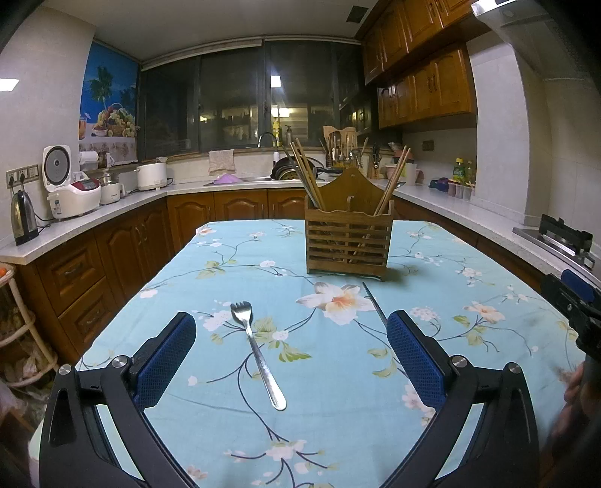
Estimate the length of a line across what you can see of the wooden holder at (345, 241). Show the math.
Real span: about 14.2 cm
Edges: (306, 235), (390, 240)
Span in pixels = sqrt((390 - 306)^2 + (240 - 235)^2) = 84 px
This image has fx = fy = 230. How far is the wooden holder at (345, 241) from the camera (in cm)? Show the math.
Depth = focal length * real span / span in pixels = 230 * 14.2 / 84 = 38.9 cm
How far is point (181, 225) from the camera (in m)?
1.491
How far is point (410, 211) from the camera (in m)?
1.002
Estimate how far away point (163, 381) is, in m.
0.070
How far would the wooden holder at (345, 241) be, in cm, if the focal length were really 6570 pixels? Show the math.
Depth = focal length * real span / span in pixels = 6570 * 14.2 / 84 = 1110.6 cm
